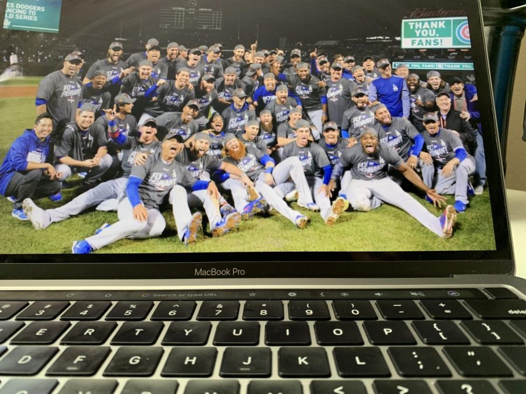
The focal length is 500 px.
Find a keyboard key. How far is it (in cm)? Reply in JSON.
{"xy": [476, 361], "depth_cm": 15.1}
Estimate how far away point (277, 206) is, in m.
0.205
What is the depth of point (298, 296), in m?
0.183
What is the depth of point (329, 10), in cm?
21.3
